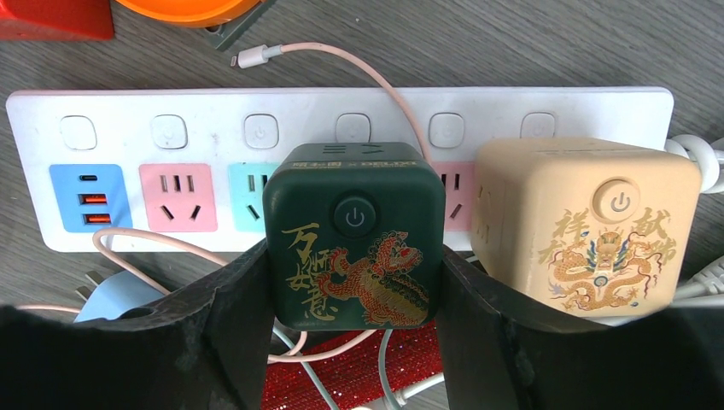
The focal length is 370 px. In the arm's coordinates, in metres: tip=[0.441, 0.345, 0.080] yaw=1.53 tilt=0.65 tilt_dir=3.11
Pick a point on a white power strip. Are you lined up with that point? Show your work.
White power strip: at (214, 130)
Where the gripper would land if lowered vertically: (356, 247)
Gap right in the picture ~ -0.065 m
Gap up in the picture ~ 0.045 m
Picture right, in the arm's axes = (cos(yaw), sin(yaw)) = (cos(1.53), sin(1.53)) = (0.041, 0.999)
Picture up, in the arm's axes = (-sin(yaw), cos(yaw)) = (-0.999, 0.041)
Move = gap right * picture right + gap up * picture up = -0.065 * (0.041, 0.999) + 0.045 * (-0.999, 0.041) = (-0.048, -0.063) m
Target = tip + move = (0.441, 0.345) + (-0.048, -0.063) = (0.393, 0.282) m
Length of the move = sqrt((-0.048)**2 + (-0.063)**2) = 0.079 m
Lined up (within 0.02 m)? 0.079 >= 0.02, so no
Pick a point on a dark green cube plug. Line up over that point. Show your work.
Dark green cube plug: at (355, 194)
Where the gripper would land if lowered vertically: (356, 247)
Gap right in the picture ~ 0.001 m
Gap up in the picture ~ 0.029 m
Picture right, in the arm's axes = (cos(yaw), sin(yaw)) = (cos(1.53), sin(1.53)) = (0.041, 0.999)
Picture up, in the arm's axes = (-sin(yaw), cos(yaw)) = (-0.999, 0.041)
Move = gap right * picture right + gap up * picture up = 0.001 * (0.041, 0.999) + 0.029 * (-0.999, 0.041) = (-0.029, 0.002) m
Target = tip + move = (0.441, 0.345) + (-0.029, 0.002) = (0.412, 0.347) m
Length of the move = sqrt((-0.029)**2 + 0.002**2) = 0.029 m
Lined up before moving (within 0.02 m)? 0.029 >= 0.02, so no
